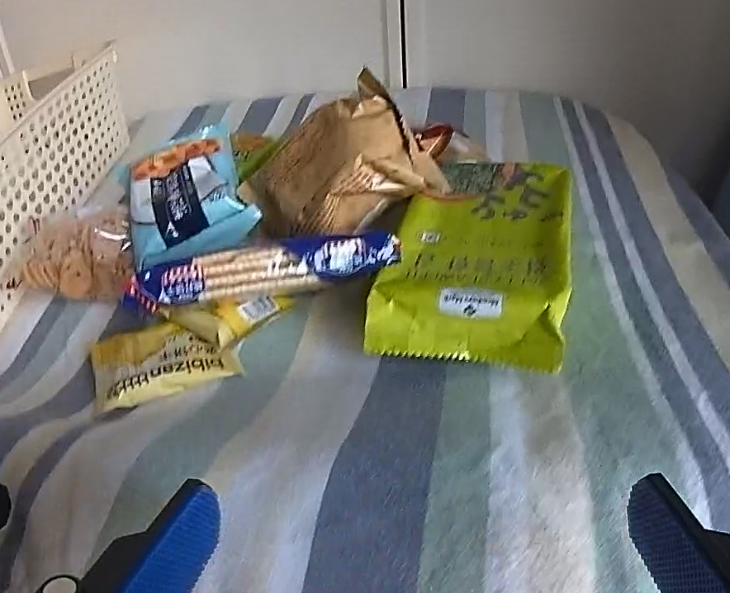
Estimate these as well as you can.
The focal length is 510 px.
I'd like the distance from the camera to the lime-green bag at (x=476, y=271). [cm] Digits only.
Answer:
20.6
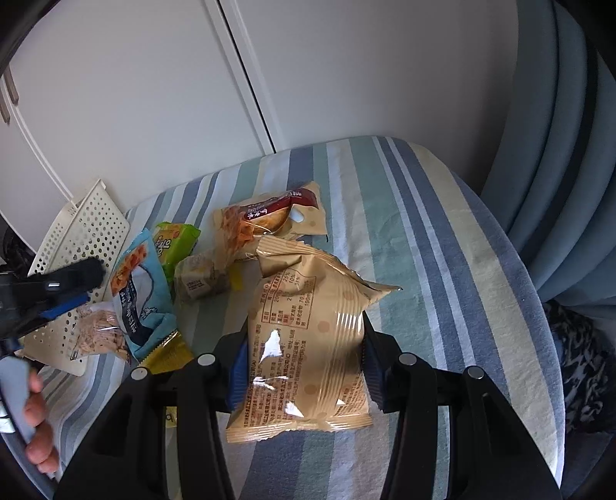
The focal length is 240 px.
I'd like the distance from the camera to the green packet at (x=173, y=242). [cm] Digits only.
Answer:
21.6
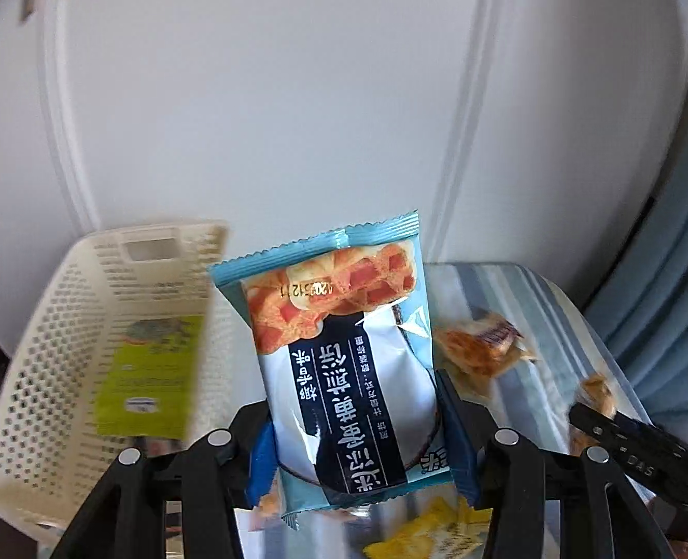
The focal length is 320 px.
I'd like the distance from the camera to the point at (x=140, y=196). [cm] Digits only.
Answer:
28.4
